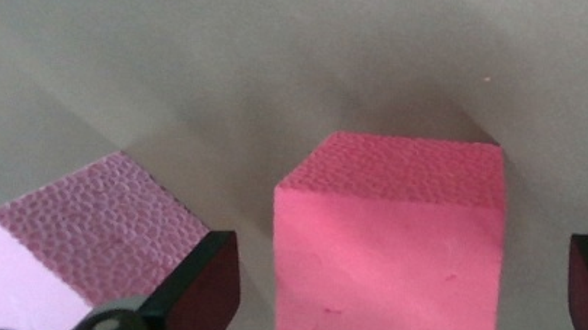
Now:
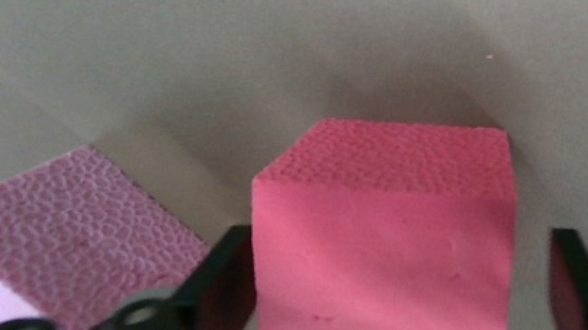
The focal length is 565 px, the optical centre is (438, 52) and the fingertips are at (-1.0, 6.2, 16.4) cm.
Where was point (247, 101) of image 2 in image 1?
[266, 114]
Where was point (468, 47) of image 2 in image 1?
[467, 69]
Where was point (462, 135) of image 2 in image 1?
[460, 150]
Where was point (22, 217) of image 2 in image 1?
[67, 215]
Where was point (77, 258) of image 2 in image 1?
[114, 253]
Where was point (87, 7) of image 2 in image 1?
[121, 25]
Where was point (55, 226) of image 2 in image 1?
[95, 224]
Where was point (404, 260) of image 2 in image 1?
[406, 262]
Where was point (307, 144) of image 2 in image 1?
[321, 156]
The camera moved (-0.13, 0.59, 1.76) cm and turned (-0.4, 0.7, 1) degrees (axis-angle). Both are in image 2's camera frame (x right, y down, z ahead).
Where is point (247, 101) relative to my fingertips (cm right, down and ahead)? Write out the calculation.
In image 1: (266, 114)
Lens distortion: small
Without the rotation = (266, 114) rotated by (0.4, -0.7, -1) degrees = (260, 113)
Parallax in x = 260 - 247 = 13 px
Pixels from centre = 260 - 438 = -178 px
Depth = (focal length · move right - pixels from centre · move ahead) / parallax = (565 · (-0.13) - (-178) · 1.76) / 13 = (-73.45 - (-313.28)) / 13 = 239.83 / 13 = 18.4 cm
Right of the camera = (x - centre x) · depth / focal length = (247 - 438) · 18.4 / 565 = -6.2 cm
Down from the camera = (y - centre y) · depth / focal length = (101 - 52) · 18.4 / 565 = 1.6 cm
From the fingertips = (right, down, depth) - fingertips = (-6.2, 1.6, 18.4) - (-1.0, 6.2, 16.4) = (-5.2, -4.6, 2.0) cm
Is that point where the fingertips would close? no
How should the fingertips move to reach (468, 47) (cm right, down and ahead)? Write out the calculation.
In image 1: (467, 69)
Lens distortion: small
Without the rotation = (467, 69) rotated by (0.4, -0.7, -1) degrees = (460, 65)
Parallax in y = 65 - 47 = 18 px
Pixels from centre = 65 - 52 = 13 px
Depth = (focal length · move down - pixels from centre · move ahead) / parallax = (565 · 0.59 - 13 · 1.76) / 18 = (333.35 - 22.88) / 18 = 310.47 / 18 = 17.2 cm
Right of the camera = (x - centre x) · depth / focal length = (468 - 438) · 17.2 / 565 = 0.9 cm
Down from the camera = (y - centre y) · depth / focal length = (47 - 52) · 17.2 / 565 = -0.2 cm
From the fingertips = (right, down, depth) - fingertips = (0.9, -0.2, 17.2) - (-1.0, 6.2, 16.4) = (1.9, -6.4, 0.8) cm
Is that point where the fingertips would close? no
